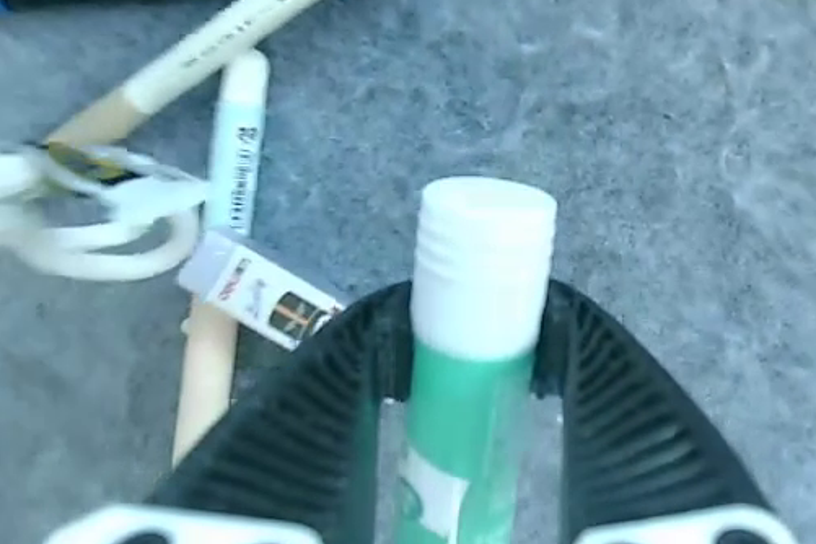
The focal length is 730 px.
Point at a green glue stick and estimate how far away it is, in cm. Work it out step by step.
Location: (479, 263)
Endpoints: (412, 363), (530, 375)
Size in the image = √((530 − 412)² + (375 − 363)²) = 119 px
Physical size ≈ 1.9 cm
Depth = focal length × physical size ÷ size in the image = 730 × 1.9 ÷ 119 = 11.7 cm
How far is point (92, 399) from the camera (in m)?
0.204
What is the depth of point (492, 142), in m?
0.194
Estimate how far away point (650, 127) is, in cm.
19.0
